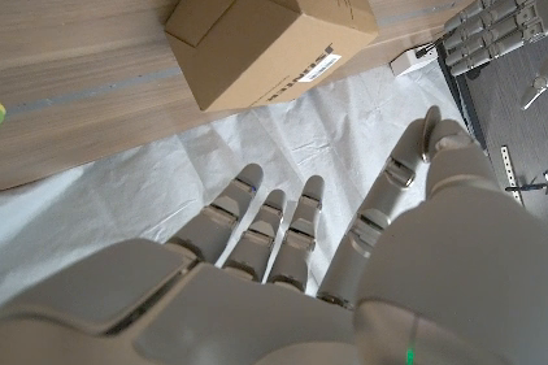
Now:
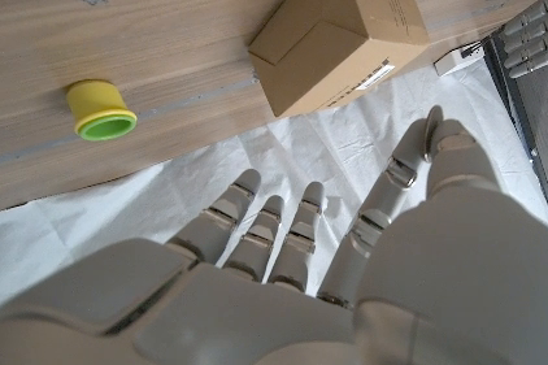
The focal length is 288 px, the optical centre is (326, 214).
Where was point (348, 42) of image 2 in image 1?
[278, 18]
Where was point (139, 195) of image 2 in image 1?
[51, 205]
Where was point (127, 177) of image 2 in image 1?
[33, 184]
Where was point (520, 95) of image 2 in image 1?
[470, 98]
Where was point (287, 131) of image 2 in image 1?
[235, 131]
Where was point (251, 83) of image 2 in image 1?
[179, 72]
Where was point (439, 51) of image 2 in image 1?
[394, 50]
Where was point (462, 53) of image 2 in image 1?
[417, 54]
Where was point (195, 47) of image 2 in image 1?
[85, 18]
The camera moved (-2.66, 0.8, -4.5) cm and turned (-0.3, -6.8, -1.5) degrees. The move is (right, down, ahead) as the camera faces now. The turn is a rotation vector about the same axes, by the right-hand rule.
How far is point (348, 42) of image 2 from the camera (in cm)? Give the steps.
Same point in image 1: (278, 18)
Lens distortion: small, but non-square pixels can throw off triangulation
Depth ≈ 26.6 cm
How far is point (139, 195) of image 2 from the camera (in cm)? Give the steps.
Same point in image 1: (51, 205)
Lens distortion: small
Corrected for the turn = (51, 205) rotated by (0.3, 6.8, 1.5) degrees = (110, 198)
Shift in x = 110 − 139 = -29 px
Pixels from centre = 110 − 326 = -216 px
Depth = (focal length × move right − pixels from centre × move ahead) ÷ shift = (288 × (-2.66) − (-216) × (-4.5)) ÷ (-29) = (-766.08 − 972) ÷ (-29) = -1738.08 ÷ (-29) = 59.9 cm
